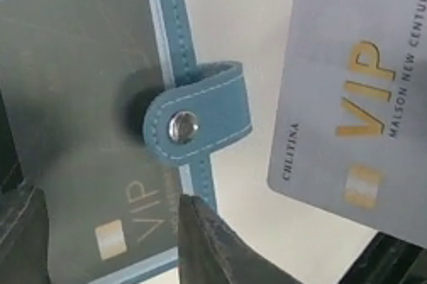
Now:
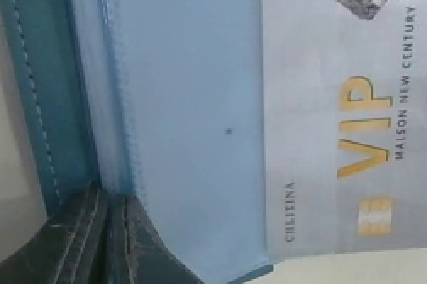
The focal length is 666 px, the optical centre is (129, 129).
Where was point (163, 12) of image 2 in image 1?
out of view
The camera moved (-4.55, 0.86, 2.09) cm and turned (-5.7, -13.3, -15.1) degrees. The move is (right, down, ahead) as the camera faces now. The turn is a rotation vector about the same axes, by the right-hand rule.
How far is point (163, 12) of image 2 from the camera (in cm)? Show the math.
Match in image 1: out of view, so can't triangulate
Depth ≈ 13.6 cm
